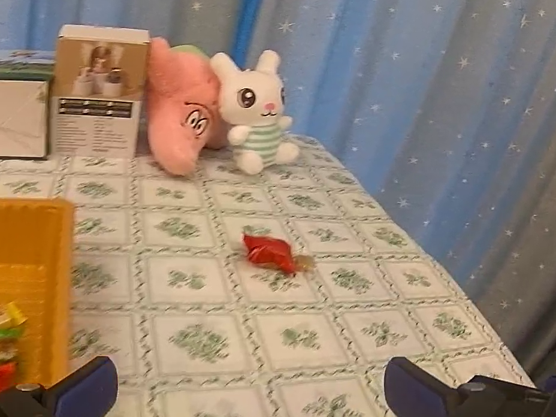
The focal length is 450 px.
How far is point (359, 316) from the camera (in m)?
0.478
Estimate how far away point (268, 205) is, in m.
0.624
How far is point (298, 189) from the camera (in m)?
0.683
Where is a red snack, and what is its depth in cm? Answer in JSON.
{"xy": [264, 251], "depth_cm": 49.4}
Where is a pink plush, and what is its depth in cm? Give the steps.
Pixel: (184, 122)
Edges: (147, 108), (218, 100)
Apparent size = sqrt((218 - 147)**2 + (108 - 100)**2) = 71 px
Actual size ~ 10.9 cm
Depth = focal length * actual size / apparent size = 450 * 10.9 / 71 = 69.1 cm
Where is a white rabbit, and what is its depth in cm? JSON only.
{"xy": [251, 94], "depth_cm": 63.2}
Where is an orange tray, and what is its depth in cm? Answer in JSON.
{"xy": [11, 246], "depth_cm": 40.5}
